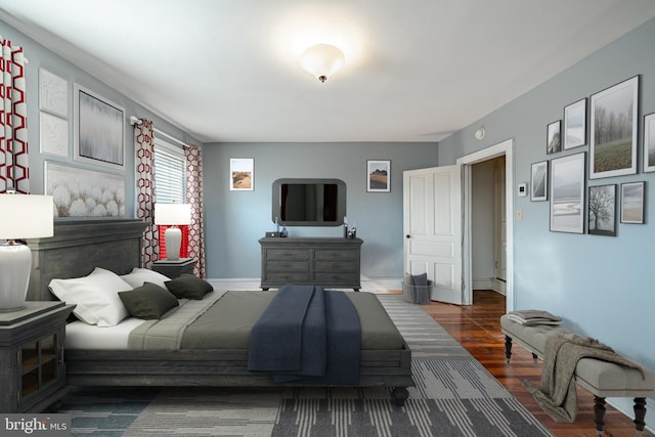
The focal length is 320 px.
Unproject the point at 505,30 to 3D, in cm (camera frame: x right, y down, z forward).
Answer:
(121, -128, 217)

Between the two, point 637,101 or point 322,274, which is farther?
point 322,274

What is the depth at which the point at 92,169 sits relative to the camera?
291cm

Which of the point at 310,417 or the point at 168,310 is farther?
the point at 168,310

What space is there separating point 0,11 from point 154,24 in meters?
0.94

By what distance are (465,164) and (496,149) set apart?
0.80 metres

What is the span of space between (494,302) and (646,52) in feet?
11.7

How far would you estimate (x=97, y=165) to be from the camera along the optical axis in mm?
2973

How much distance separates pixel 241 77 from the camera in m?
2.92

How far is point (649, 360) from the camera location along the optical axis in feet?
6.68

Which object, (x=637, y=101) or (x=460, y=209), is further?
(x=460, y=209)

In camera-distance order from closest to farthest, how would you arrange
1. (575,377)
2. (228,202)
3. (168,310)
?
(575,377), (168,310), (228,202)

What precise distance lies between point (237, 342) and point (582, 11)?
9.98 feet

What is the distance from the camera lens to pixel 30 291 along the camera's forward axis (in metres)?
2.18

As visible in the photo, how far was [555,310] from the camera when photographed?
2891mm

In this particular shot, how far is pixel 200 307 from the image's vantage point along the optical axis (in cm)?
268

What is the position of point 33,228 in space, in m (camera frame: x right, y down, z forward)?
(-1.66, 0.06, 1.80)

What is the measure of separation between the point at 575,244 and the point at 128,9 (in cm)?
368

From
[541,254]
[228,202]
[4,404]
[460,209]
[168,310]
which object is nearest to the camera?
[4,404]

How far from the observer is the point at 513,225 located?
354 cm

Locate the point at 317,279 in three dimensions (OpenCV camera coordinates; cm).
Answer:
(-15, 93, 482)

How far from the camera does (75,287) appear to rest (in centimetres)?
225

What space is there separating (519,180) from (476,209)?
202cm
